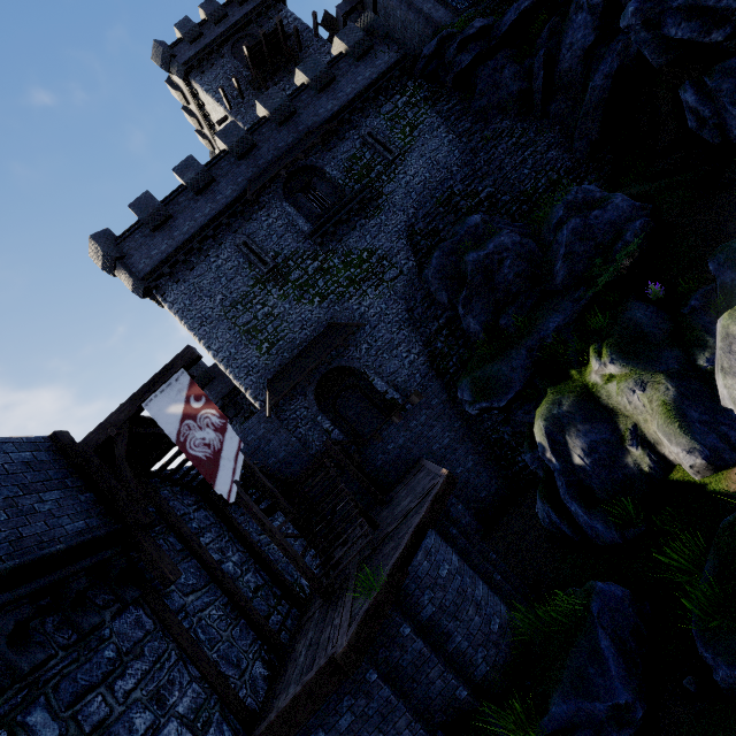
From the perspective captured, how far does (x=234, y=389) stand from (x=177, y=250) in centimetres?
843

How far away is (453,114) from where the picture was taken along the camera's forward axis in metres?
20.7

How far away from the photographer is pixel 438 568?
318 inches

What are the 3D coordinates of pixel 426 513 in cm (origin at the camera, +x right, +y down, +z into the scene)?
(143, 359, 909)

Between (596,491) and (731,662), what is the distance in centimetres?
490

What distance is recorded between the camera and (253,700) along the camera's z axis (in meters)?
7.29

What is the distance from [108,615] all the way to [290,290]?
15267 mm

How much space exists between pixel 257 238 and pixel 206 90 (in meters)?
18.0

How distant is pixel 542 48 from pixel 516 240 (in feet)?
38.8

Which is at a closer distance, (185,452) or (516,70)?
(185,452)

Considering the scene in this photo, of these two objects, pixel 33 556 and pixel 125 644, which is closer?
pixel 33 556

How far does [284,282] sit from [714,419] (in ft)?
56.7

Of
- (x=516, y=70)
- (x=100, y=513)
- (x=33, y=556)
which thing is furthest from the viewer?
(x=516, y=70)

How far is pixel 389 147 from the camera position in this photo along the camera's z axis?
20375 mm

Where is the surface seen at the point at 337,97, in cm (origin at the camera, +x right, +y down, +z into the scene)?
(-172, -1526, 2073)

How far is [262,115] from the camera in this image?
21.0 m

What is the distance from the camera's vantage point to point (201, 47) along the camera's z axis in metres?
28.3

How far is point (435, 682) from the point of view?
7.06 m

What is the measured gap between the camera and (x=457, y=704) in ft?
22.9

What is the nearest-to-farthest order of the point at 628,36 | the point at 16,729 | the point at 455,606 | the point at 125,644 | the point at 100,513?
the point at 16,729
the point at 125,644
the point at 100,513
the point at 455,606
the point at 628,36

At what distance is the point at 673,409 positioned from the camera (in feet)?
27.9

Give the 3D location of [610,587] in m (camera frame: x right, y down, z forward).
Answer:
(4.60, 4.17, 7.00)

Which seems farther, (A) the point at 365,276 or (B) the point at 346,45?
(B) the point at 346,45
